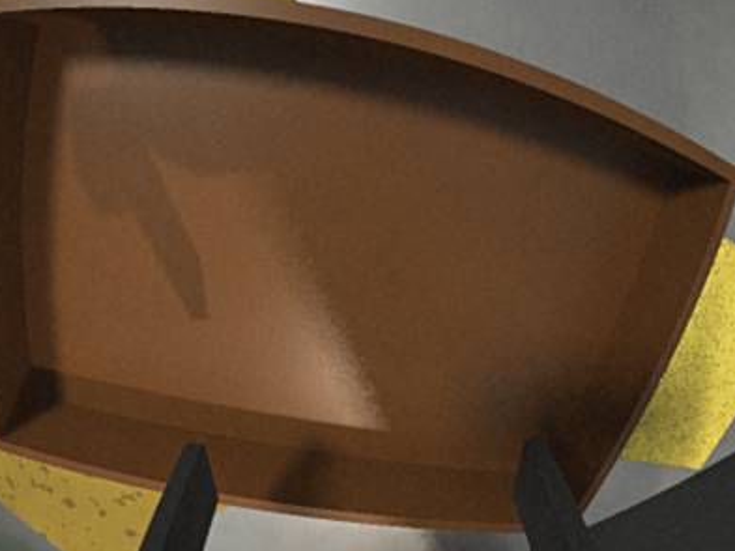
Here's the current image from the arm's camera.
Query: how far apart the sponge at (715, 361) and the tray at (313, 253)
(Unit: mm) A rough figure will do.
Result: ~167 mm
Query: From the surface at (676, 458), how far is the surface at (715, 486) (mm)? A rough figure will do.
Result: Somewhere around 1993 mm.
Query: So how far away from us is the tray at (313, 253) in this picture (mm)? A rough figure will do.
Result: Looks like 158 mm.
